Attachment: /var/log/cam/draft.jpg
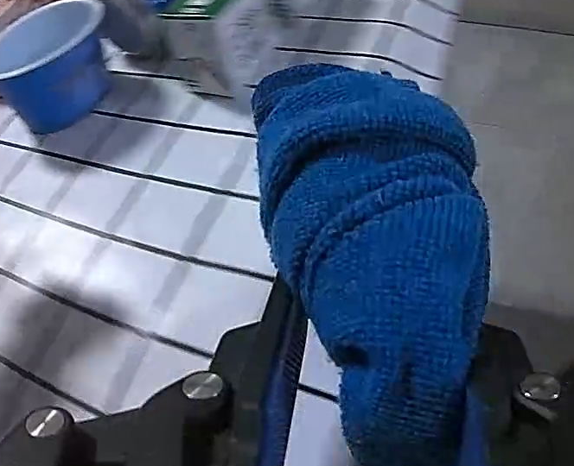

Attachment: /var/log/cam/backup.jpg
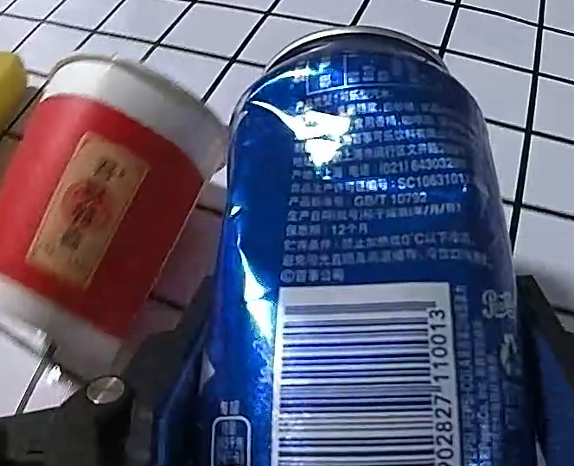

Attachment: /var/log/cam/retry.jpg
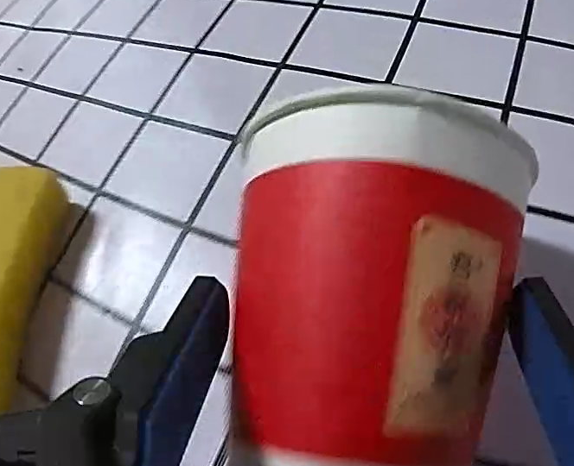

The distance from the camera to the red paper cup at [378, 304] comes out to 84mm.
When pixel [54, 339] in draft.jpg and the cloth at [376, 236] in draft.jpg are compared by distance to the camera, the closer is the cloth at [376, 236] in draft.jpg.
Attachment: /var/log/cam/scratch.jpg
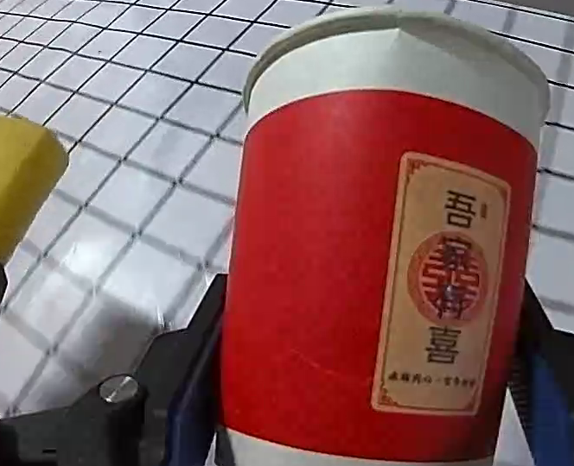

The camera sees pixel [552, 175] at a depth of 250mm.
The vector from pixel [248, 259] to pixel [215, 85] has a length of 271mm.
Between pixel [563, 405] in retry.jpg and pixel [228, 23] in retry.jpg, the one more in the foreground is pixel [563, 405] in retry.jpg.
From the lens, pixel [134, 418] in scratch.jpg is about 79mm away.
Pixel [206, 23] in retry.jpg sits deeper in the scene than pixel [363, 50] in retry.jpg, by 36mm.
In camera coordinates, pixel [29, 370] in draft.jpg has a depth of 208mm.
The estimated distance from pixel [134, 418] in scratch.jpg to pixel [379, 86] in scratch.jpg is 67mm.
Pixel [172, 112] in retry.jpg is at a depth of 212mm.
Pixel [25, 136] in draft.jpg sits 310mm from the camera.
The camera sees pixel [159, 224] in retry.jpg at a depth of 186mm.
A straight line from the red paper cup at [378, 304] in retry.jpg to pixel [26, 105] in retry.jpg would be 231mm long.
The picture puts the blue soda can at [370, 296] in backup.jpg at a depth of 85mm.
